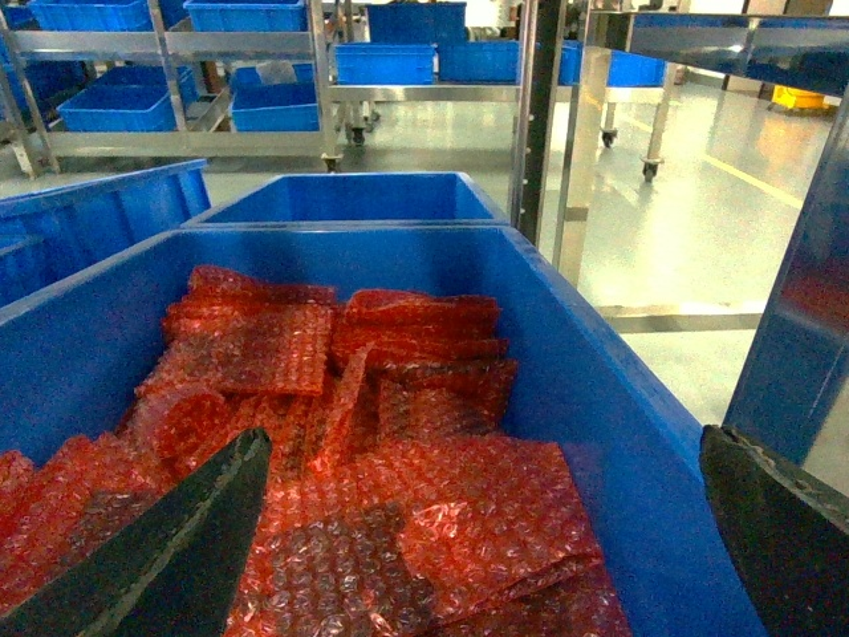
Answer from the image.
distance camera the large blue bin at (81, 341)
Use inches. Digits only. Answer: 14.2
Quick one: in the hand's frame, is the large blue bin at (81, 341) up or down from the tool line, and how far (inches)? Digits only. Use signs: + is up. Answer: -4.6
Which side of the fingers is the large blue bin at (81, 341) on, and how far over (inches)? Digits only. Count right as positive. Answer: -9.9
